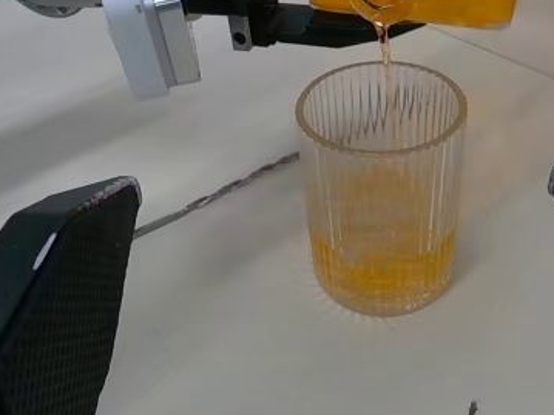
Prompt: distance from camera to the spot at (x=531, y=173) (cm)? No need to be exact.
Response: 33 centimetres

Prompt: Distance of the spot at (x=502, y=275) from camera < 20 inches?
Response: yes

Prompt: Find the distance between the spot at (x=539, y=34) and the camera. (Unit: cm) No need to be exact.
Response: 45 centimetres

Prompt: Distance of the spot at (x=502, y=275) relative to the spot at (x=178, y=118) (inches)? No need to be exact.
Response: 9 inches

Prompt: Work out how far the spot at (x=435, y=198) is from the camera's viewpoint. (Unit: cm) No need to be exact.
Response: 24 centimetres

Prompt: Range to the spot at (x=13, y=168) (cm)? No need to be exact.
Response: 39 centimetres

